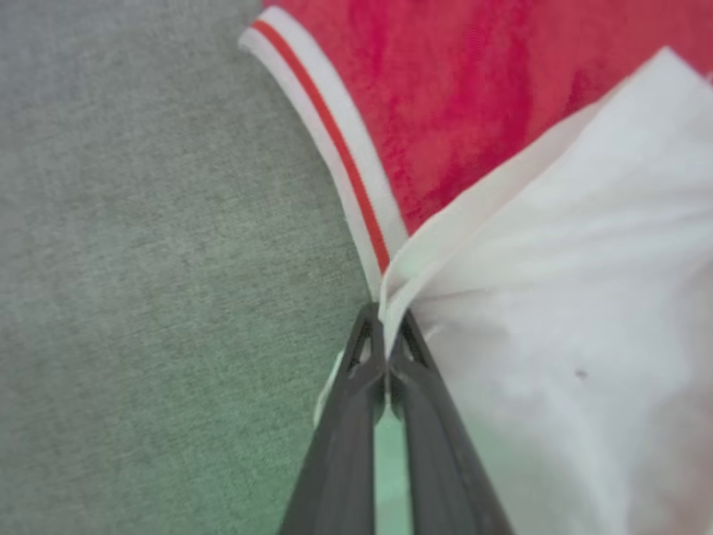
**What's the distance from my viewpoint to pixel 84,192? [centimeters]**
13.8

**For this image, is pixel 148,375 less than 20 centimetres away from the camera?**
yes

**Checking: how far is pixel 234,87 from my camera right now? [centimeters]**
13.2

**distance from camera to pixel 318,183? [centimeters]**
12.4

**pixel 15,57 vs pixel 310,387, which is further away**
pixel 15,57

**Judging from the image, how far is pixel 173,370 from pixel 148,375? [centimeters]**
1.0

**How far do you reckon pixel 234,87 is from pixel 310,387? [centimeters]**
10.8

